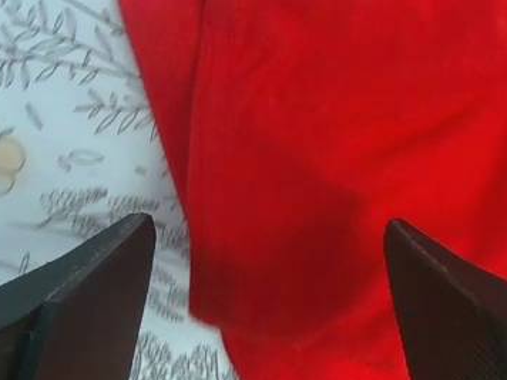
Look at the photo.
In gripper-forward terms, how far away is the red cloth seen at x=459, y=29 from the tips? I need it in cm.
Something like 5.2 cm.

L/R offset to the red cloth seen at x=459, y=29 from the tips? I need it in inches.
From here, 2.2 in to the right.

